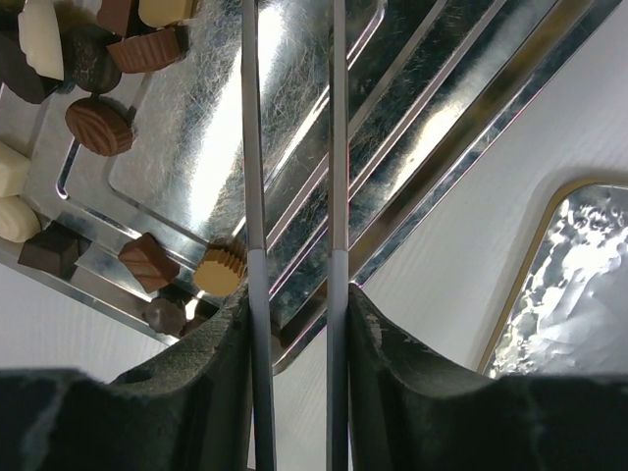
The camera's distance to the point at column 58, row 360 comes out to 0.338 m.
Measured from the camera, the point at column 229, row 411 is 0.084 m away.
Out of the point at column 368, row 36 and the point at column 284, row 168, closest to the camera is the point at column 368, row 36.
